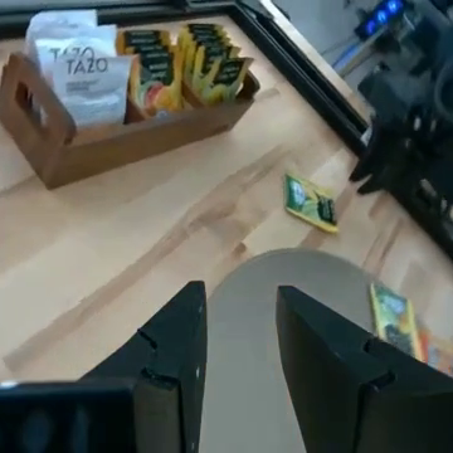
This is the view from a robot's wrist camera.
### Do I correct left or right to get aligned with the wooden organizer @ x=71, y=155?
Left

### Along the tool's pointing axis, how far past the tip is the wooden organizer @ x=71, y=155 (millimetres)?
195 mm

